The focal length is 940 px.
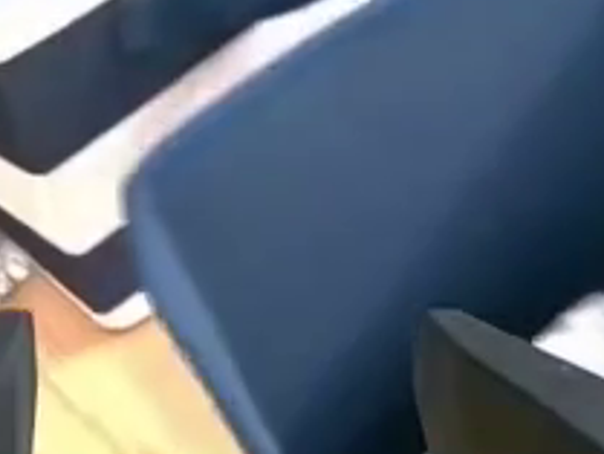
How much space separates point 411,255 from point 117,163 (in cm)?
11.9

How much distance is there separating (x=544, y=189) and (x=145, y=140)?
153mm

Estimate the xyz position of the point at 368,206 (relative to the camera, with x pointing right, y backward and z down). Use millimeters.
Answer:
(19, -285, -6)

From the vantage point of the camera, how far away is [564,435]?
0.081m

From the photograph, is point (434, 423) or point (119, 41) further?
point (119, 41)

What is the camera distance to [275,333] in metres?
0.288

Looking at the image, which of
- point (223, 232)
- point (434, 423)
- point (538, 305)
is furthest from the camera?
point (538, 305)

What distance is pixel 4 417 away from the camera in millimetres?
84

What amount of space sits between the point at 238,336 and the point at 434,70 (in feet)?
0.306

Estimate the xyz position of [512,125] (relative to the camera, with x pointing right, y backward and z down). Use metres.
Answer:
(0.068, -0.325, -0.034)

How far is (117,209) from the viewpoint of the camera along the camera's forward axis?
0.387 meters

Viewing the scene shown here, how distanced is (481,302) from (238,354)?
0.475 ft

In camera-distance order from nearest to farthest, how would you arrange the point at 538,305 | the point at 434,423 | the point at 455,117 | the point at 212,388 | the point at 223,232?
the point at 434,423, the point at 212,388, the point at 223,232, the point at 455,117, the point at 538,305

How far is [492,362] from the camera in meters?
0.094

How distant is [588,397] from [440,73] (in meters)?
0.196

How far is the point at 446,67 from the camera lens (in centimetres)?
27.6

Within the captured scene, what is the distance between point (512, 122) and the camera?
0.324m

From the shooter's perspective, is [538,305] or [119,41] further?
[538,305]

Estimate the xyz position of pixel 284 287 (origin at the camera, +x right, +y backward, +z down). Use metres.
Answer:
(-0.006, -0.276, 0.017)

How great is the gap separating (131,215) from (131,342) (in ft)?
0.920

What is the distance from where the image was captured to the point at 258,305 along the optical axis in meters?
0.270

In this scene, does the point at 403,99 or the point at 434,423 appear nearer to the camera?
the point at 434,423

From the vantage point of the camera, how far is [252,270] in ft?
0.850
